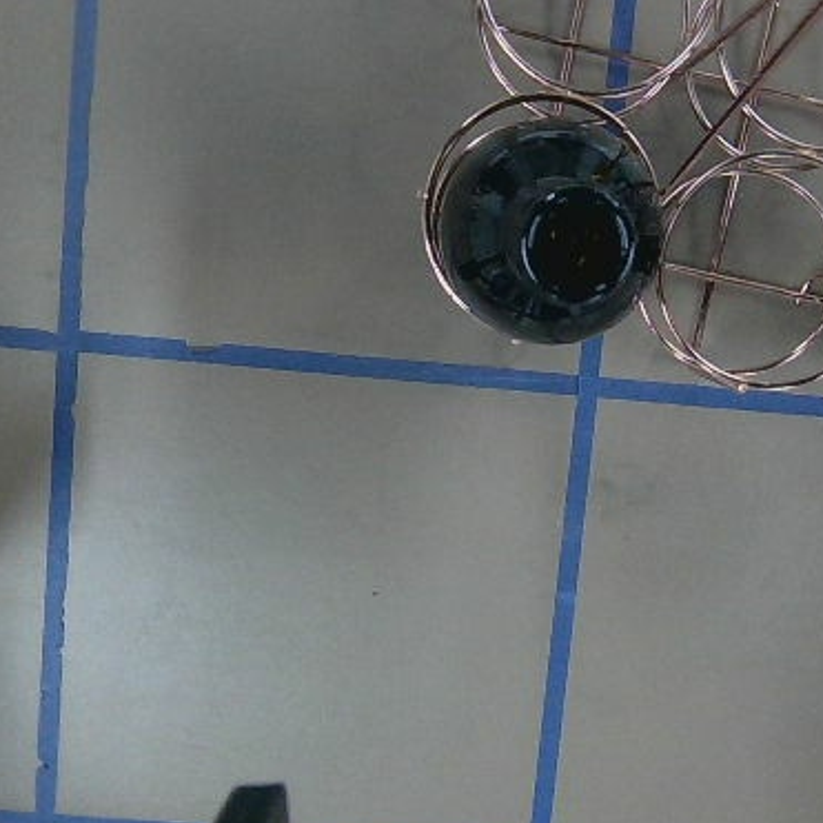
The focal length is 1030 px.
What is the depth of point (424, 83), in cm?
46.7
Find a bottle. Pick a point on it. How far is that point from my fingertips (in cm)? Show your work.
Where the fingertips would meet: at (597, 800), depth ≈ 16.0 cm
Bottle: at (551, 216), depth ≈ 22.2 cm
Forward = object depth - fingertip depth = 22.2 - 16.0 = 6.2 cm
Right of the fingertips ≈ -0.6 cm
Down from the fingertips ≈ -10.3 cm
Total distance = sqrt(forward^2 + right^2 + down^2) = sqrt(6.2^2 + (-0.6)^2 + (-10.3)^2) = 12.0 cm
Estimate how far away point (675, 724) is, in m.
0.50
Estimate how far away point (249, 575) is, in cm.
49.0
